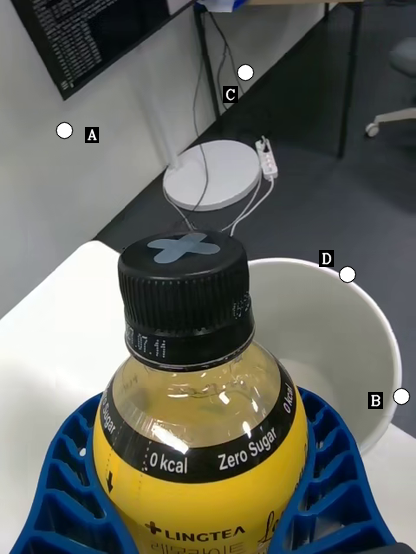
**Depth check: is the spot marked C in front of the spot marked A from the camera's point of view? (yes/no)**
No

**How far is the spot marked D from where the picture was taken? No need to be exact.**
138 cm

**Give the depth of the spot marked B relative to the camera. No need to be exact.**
108 cm

